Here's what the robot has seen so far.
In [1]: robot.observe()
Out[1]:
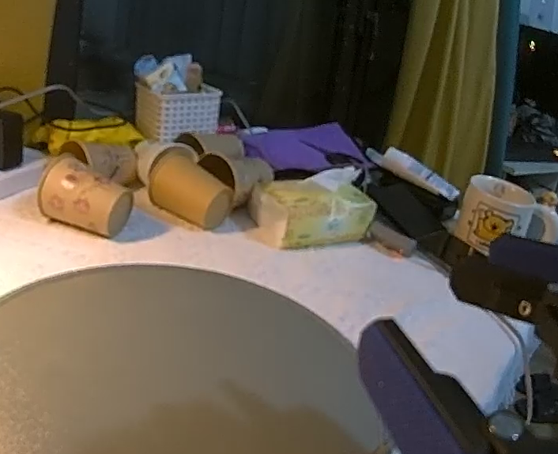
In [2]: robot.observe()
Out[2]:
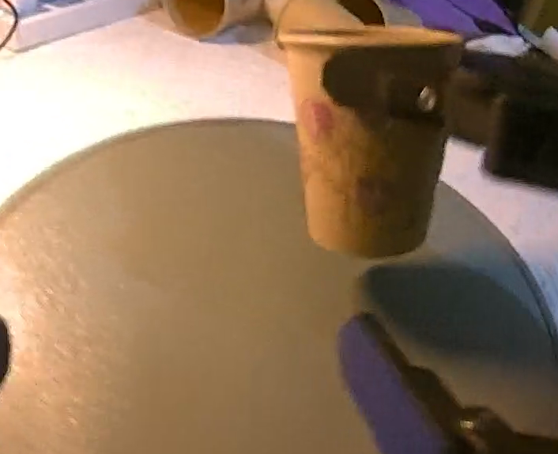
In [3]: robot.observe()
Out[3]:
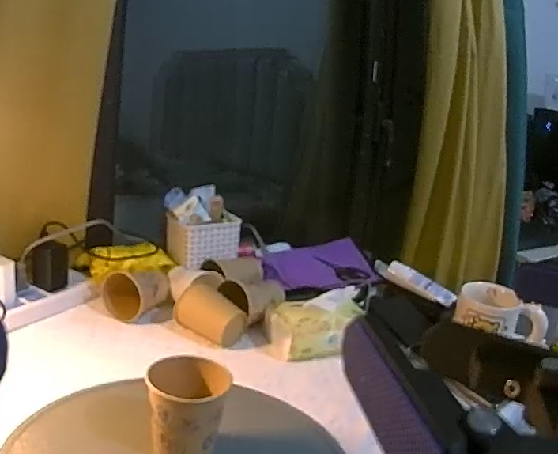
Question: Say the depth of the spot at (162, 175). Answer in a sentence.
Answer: In camera coordinates, the spot at (162, 175) has a depth of 90.6 centimeters.

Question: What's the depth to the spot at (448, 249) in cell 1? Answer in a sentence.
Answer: From the look of it, the spot at (448, 249) in cell 1 is 57.7 centimeters from the camera.

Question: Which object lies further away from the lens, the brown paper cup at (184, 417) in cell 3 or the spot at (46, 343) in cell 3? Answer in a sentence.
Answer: Between the brown paper cup at (184, 417) in cell 3 and the spot at (46, 343) in cell 3, the greater distance from the camera belongs to the spot at (46, 343) in cell 3.

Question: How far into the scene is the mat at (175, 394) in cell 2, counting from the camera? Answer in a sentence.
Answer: The mat at (175, 394) in cell 2 is at a depth of 17.7 centimeters.

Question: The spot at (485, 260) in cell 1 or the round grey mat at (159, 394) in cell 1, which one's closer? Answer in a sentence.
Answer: Depth-wise, of the round grey mat at (159, 394) in cell 1 and the spot at (485, 260) in cell 1, the nearer is the spot at (485, 260) in cell 1.

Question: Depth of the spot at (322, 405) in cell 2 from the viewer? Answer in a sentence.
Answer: The range from the camera to the spot at (322, 405) in cell 2 is 18.8 centimeters.

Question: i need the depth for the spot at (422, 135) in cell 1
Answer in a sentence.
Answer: The estimated depth of the spot at (422, 135) in cell 1 from the camera is 124.0 centimeters.

